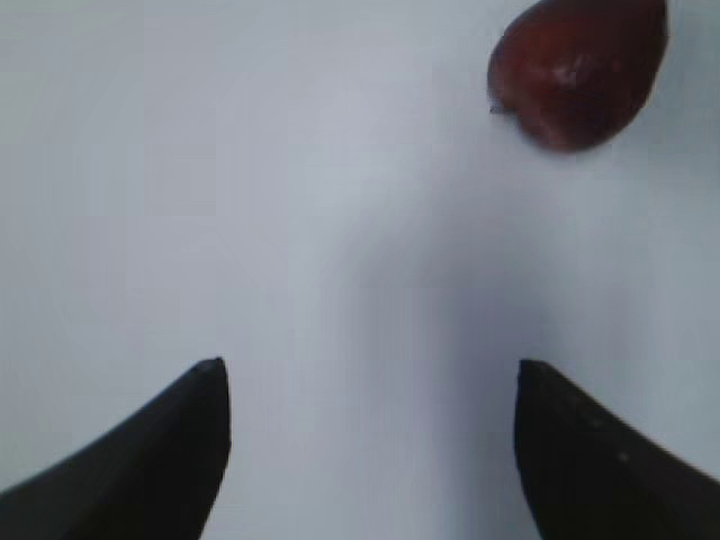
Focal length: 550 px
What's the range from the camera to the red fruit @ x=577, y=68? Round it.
22 centimetres
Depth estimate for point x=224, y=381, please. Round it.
11 centimetres
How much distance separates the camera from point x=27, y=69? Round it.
33 centimetres
